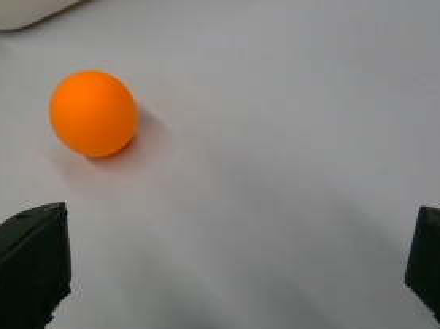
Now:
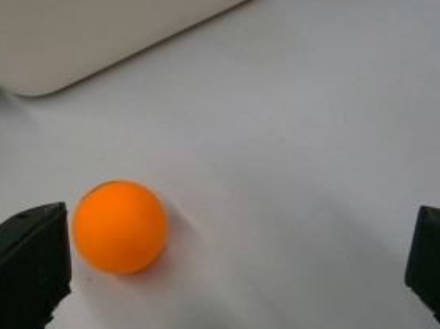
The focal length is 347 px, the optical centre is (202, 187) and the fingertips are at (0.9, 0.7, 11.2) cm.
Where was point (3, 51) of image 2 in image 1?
out of view
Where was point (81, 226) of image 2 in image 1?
[57, 108]
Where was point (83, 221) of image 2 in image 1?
[59, 103]
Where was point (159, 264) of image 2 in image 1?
[133, 153]
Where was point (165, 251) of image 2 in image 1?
[138, 142]
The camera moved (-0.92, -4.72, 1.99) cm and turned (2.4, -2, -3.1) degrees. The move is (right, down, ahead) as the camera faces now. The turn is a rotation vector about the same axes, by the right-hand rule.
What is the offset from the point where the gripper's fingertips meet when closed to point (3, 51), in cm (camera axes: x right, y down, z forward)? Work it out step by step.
In image 1: out of view, so can't triangulate
Depth by eye ≈ 20.1 cm
Right of the camera ≈ -11.7 cm
Down from the camera ≈ -8.0 cm
From the fingertips = (right, down, depth) - fingertips = (-11.7, -8.0, 20.1) - (0.9, 0.7, 11.2) = (-12.6, -8.7, 8.9) cm
If I closed now, would that point be between the fingertips? no
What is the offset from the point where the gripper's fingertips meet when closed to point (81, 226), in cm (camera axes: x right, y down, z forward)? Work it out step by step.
In image 1: (57, 108)
Lens distortion: small
With the camera's turn undone = (57, 108) rotated by (-2.4, 2, 3.1) degrees = (76, 117)
Parallax in y = 117 - 226 = -109 px
Pixels from centre = 117 - 187 = -70 px
Depth = (focal length · move down - pixels from centre · move ahead) / parallax = (347 · (-4.72) - (-70) · 1.99) / (-109) = (-1637.84 - (-139.3)) / (-109) = -1498.54 / (-109) = 13.7 cm
Right of the camera = (x - centre x) · depth / focal length = (81 - 202) · 13.7 / 347 = -4.8 cm
Down from the camera = (y - centre y) · depth / focal length = (226 - 187) · 13.7 / 347 = 1.5 cm
From the fingertips = (right, down, depth) - fingertips = (-4.8, 1.5, 13.7) - (0.9, 0.7, 11.2) = (-5.7, 0.8, 2.5) cm
If I closed now, would that point be between the fingertips? no
